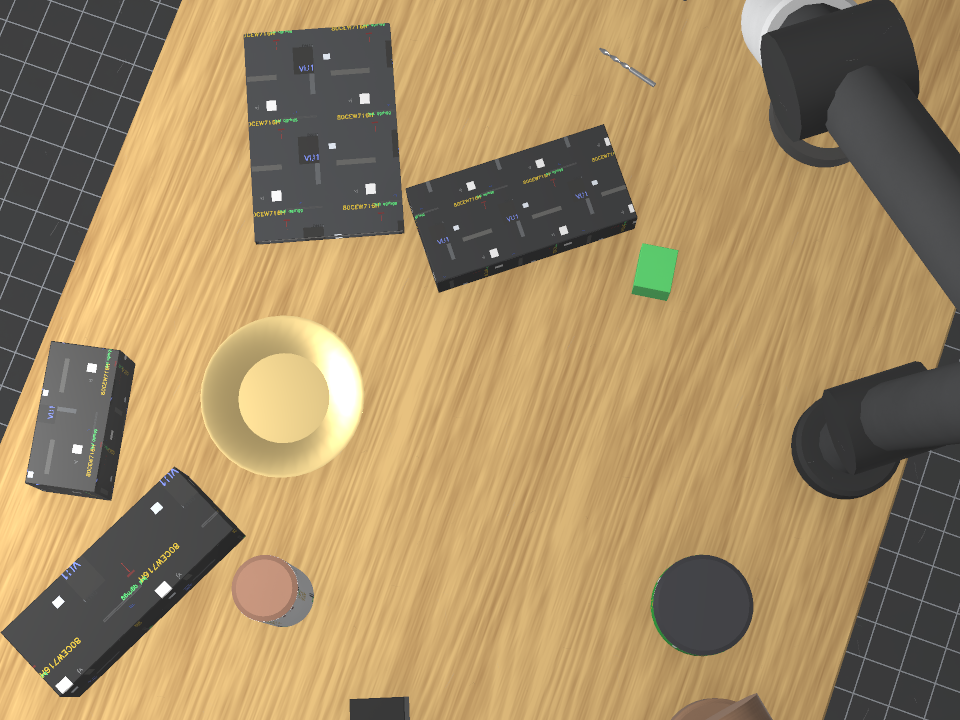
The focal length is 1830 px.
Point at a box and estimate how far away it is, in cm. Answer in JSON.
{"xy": [80, 421], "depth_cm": 155.0}
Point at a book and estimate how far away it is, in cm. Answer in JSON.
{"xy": [323, 134], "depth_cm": 164.9}
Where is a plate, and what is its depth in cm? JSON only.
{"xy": [282, 396], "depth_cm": 161.5}
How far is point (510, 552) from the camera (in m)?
1.592
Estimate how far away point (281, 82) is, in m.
1.658
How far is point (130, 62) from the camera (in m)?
2.362
